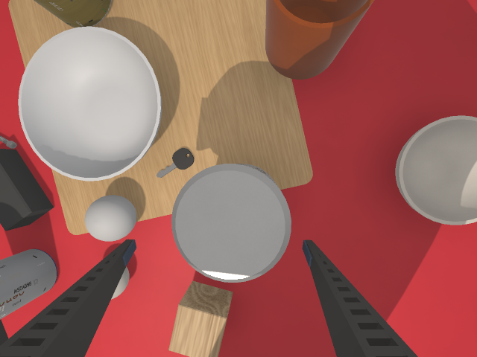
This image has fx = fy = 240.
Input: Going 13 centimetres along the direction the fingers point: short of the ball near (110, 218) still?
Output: no
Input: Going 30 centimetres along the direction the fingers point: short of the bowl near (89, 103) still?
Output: no
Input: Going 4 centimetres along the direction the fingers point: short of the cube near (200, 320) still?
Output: no
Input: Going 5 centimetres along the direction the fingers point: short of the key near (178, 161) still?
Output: yes
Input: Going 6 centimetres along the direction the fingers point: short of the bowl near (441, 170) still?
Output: yes
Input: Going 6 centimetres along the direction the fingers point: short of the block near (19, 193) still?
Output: yes
